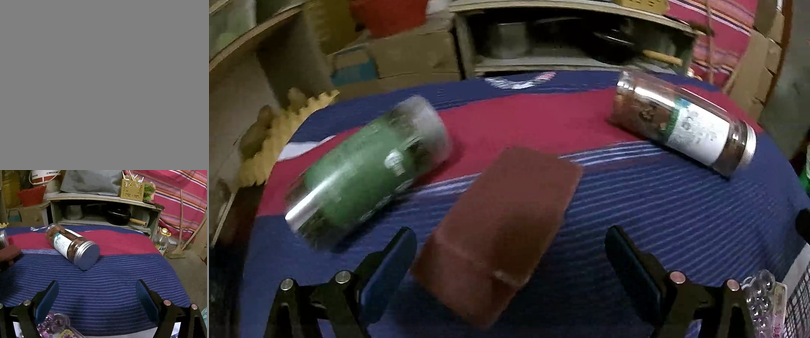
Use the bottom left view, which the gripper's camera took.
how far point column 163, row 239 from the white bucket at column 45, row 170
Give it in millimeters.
1216
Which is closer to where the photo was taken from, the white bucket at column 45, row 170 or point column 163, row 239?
white bucket at column 45, row 170
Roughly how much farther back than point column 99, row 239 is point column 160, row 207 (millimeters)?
229
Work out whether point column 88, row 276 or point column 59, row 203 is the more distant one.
point column 59, row 203
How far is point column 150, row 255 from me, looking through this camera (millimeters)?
255
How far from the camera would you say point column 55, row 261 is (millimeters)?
225
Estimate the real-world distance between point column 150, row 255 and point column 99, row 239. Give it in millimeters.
139
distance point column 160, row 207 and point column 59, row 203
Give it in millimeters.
686
